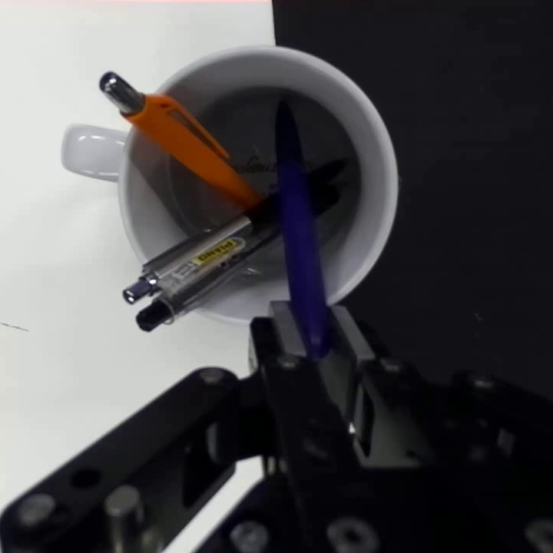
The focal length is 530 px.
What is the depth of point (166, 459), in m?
0.098
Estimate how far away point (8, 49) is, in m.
0.267
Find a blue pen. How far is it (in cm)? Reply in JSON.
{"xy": [297, 221], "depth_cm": 18.3}
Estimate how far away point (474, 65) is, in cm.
23.6
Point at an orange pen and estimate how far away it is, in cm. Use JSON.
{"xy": [154, 112], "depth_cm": 15.5}
